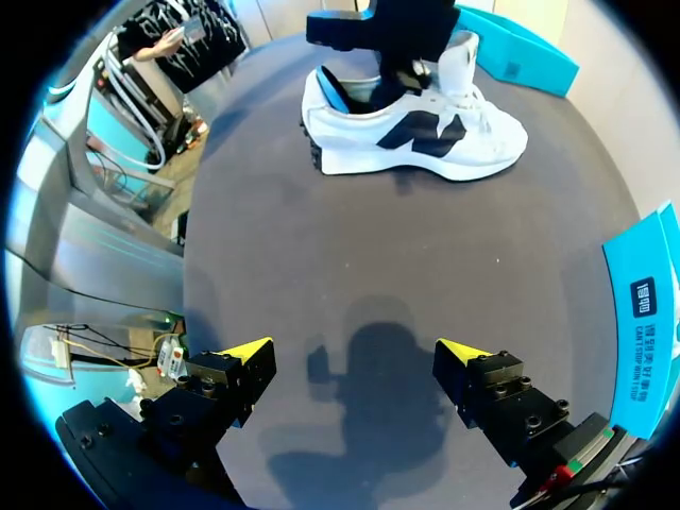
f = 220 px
pixel column 529, row 319 distance to camera	0.190 meters
pixel column 275, row 316 distance to camera	0.225 meters
pixel column 487, row 166 distance to camera	0.231 meters
pixel column 397, row 437 distance to camera	0.177 meters
pixel column 235, row 354 distance to camera	0.082 meters
